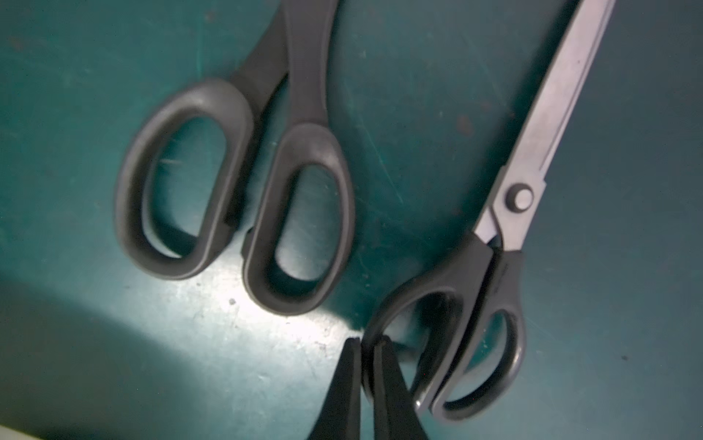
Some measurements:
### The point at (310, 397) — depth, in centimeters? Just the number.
11.4

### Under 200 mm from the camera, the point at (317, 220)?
yes

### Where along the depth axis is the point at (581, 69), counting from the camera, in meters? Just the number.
0.082

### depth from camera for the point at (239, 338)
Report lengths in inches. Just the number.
4.1

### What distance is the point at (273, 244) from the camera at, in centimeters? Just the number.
9.2

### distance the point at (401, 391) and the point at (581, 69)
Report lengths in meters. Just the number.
0.111

